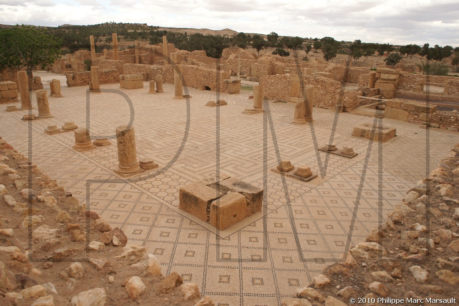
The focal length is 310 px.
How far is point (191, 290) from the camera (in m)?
2.083
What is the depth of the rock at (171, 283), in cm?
219.6
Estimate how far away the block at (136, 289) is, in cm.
214.8
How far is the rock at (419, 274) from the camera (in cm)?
272.0
